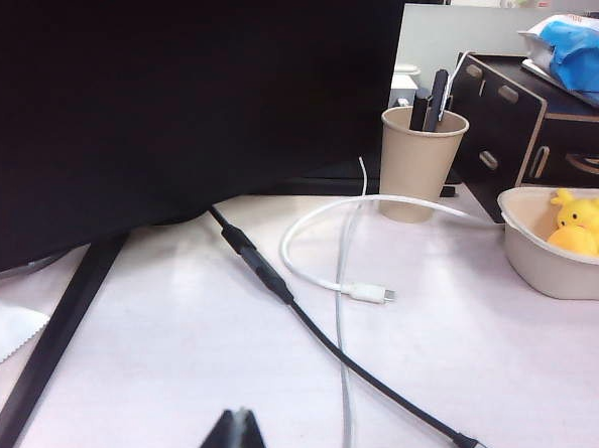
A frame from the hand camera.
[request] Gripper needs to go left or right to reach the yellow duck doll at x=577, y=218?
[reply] right
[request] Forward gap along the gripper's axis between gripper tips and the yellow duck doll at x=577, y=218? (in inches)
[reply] ~10.9 in
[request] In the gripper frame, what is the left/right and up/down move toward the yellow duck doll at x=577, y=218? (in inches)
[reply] 9.7 in right / 3.4 in down
